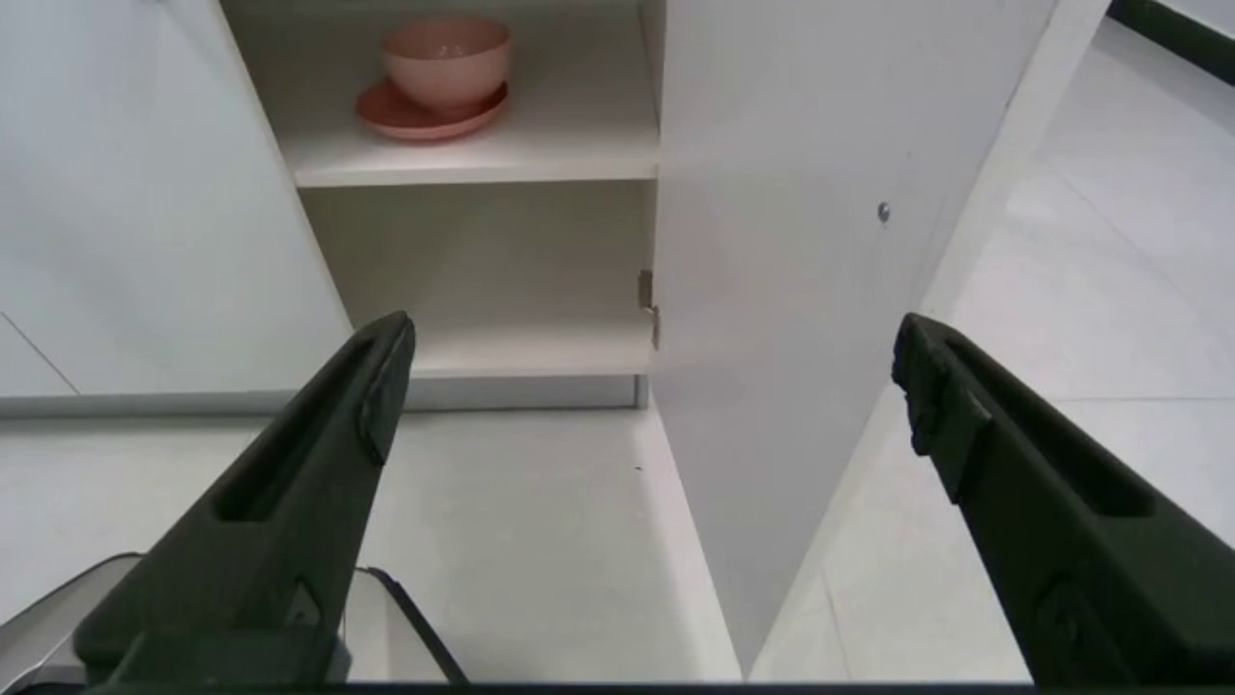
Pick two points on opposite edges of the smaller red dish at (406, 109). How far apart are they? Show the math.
True size: about 16.4 cm
Edges: (355, 108), (500, 113)
Size in pixels = sqrt((500 - 355)^2 + (113 - 108)^2) = 145 px
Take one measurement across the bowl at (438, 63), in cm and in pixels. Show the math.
True size: about 12.8 cm
Edges: (384, 63), (508, 63)
Size in pixels = 508 - 384 = 124 px
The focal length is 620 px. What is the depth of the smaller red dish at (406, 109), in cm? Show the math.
Distance from the camera = focal length * true size / size in pixels = 620 * 16.4 / 145 = 70.1 cm
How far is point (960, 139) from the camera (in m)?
0.217
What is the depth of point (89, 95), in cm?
53.7
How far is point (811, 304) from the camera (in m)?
0.348
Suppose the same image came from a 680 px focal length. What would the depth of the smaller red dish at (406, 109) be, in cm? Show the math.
Distance from the camera = focal length * true size / size in pixels = 680 * 16.4 / 145 = 76.9 cm
